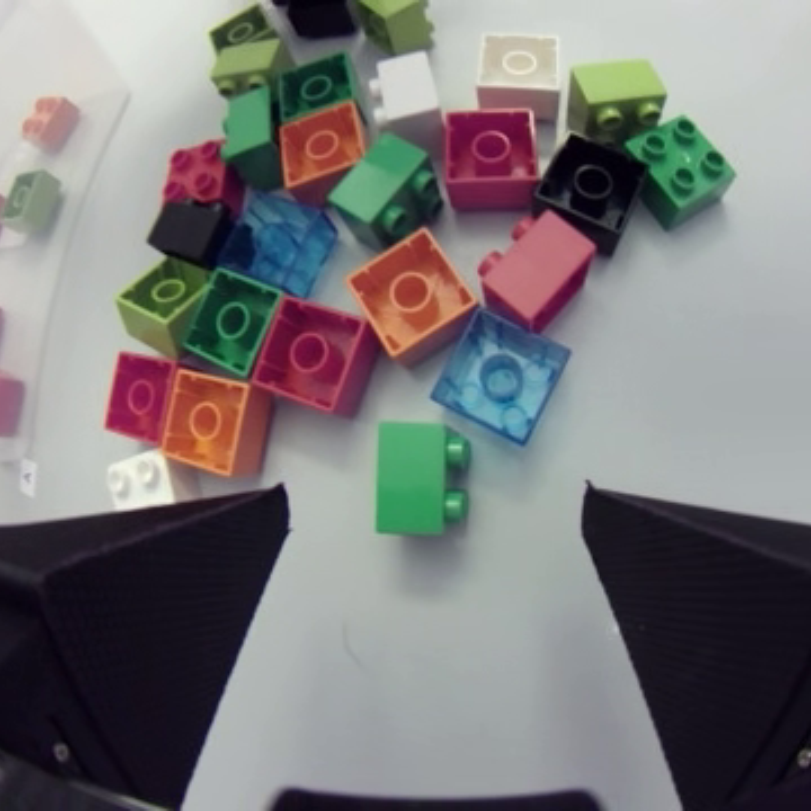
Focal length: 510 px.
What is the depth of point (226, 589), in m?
0.077
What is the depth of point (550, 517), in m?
0.159
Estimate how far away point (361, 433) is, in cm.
17.5
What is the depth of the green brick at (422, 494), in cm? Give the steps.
True size ≈ 3.1 cm
Opposite edges: (421, 535), (424, 423)
Size in pixels = √((424 - 421)² + (535 - 423)²) = 112 px
Distance = focal length · true size / size in pixels = 510 · 3.1 / 112 = 14.1 cm
